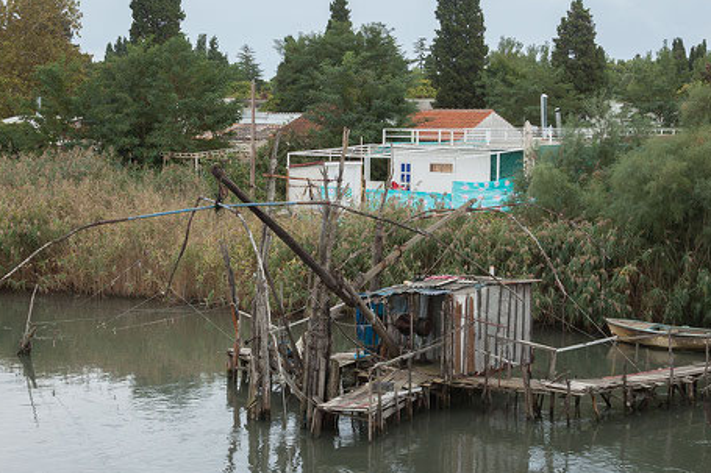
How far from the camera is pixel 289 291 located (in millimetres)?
22433

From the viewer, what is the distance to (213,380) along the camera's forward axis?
1786cm

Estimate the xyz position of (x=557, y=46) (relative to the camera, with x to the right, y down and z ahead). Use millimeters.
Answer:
(10628, -10046, 51657)

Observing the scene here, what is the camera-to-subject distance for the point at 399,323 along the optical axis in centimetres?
1581

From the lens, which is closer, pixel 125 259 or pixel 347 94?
pixel 125 259

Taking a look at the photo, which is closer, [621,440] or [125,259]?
[621,440]

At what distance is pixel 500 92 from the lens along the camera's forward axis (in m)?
50.0

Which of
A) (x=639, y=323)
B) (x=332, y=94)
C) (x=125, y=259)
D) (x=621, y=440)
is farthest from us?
(x=332, y=94)

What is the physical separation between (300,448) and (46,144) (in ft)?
83.9

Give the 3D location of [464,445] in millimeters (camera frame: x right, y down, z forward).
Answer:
(1611, 3084, 14275)

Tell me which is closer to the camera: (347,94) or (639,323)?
(639,323)

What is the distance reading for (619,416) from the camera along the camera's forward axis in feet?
51.6

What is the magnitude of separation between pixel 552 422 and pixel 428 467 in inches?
111

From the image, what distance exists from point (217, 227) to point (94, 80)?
14208 mm

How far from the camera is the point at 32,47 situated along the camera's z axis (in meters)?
47.5

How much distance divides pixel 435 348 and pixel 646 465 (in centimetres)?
403

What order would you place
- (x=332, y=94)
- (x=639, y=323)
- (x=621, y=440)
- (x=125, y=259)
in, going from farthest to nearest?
(x=332, y=94)
(x=125, y=259)
(x=639, y=323)
(x=621, y=440)

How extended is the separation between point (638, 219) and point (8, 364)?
13696 mm

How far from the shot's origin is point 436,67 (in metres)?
50.7

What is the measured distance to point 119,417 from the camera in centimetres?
1530

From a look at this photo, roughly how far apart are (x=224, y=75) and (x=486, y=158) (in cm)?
1132

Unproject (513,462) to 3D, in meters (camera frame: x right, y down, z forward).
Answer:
(2.23, 3.21, 13.72)

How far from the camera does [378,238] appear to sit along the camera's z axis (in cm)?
1526
